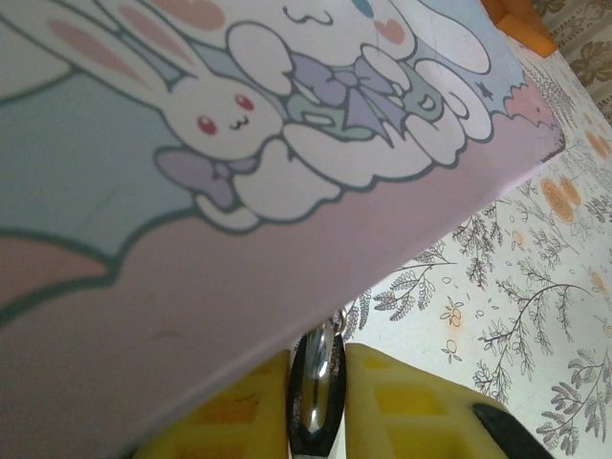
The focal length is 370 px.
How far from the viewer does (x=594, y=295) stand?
0.825 ft

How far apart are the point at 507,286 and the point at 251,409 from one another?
17.5cm

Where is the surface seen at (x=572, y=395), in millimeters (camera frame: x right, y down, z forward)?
(133, 83, 186)

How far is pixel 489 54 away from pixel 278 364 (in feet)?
0.320

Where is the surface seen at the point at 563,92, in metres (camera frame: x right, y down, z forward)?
(0.318, -0.172, 0.461)

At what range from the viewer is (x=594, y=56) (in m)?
0.574

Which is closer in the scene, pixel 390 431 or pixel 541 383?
pixel 390 431

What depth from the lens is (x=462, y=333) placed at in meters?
0.161

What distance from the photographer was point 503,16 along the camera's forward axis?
16.37 inches

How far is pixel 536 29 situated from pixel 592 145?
0.159 m

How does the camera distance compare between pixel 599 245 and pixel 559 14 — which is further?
pixel 559 14

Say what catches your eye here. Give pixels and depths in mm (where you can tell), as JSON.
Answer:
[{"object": "pale blue picture tin", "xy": [239, 143]}, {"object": "tiny black padlock", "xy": [317, 387], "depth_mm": 73}]

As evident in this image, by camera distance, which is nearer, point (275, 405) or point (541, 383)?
point (275, 405)

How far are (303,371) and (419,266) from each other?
106 mm

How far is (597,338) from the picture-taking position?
22.7 centimetres

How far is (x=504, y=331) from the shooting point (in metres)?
0.178

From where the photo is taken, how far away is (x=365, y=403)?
0.065 metres

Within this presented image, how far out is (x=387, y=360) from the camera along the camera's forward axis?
8.2 centimetres
